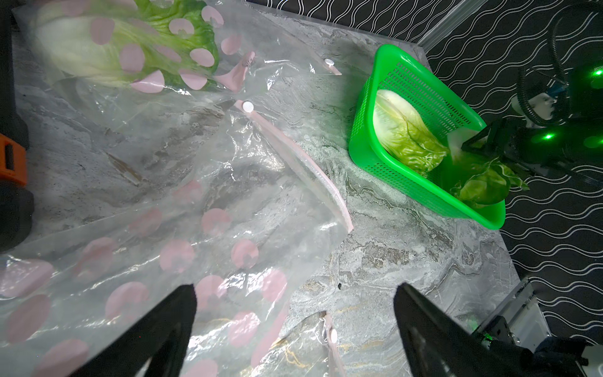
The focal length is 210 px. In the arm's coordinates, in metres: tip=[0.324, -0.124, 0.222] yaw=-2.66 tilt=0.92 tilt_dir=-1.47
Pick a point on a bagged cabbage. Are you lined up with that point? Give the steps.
Bagged cabbage: at (107, 49)
Where the gripper would land, going straight down: (227, 275)
Error right in the picture ≈ -0.143 m
Error up in the picture ≈ 0.188 m
Picture right, in the arm's axes = (cos(yaw), sin(yaw)) = (cos(-2.66), sin(-2.66)) = (-0.886, -0.463)
Picture up, in the arm's axes = (-sin(yaw), cos(yaw)) = (0.463, -0.886)
Move = error right · picture right + error up · picture up = -0.143 · (-0.886, -0.463) + 0.188 · (0.463, -0.886) = (0.214, -0.100) m
New position = tip + move = (0.324, -0.124) + (0.214, -0.100) = (0.538, -0.224) m
Length of the move = √(0.214² + (-0.100)²) = 0.236 m
Lined up (within 0.02 m)? 0.236 ≥ 0.02, so no
